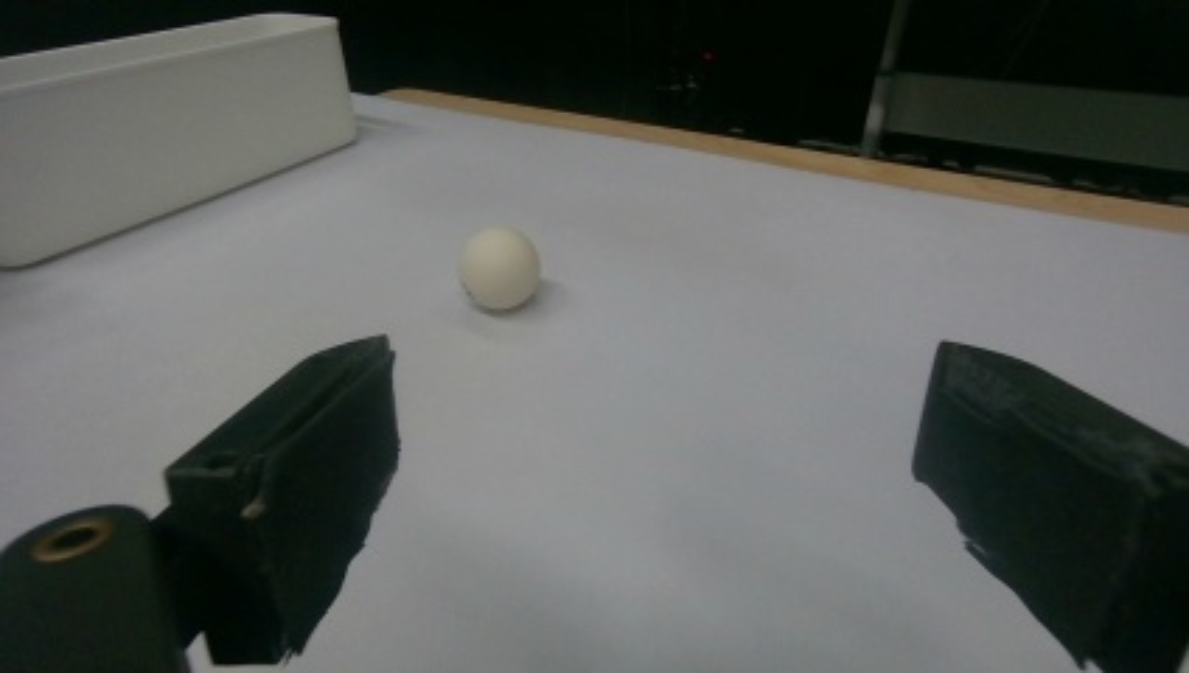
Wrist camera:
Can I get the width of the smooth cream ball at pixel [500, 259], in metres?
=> roughly 0.037 metres
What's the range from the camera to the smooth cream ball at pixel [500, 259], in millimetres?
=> The camera is 285 millimetres from the smooth cream ball at pixel [500, 259].
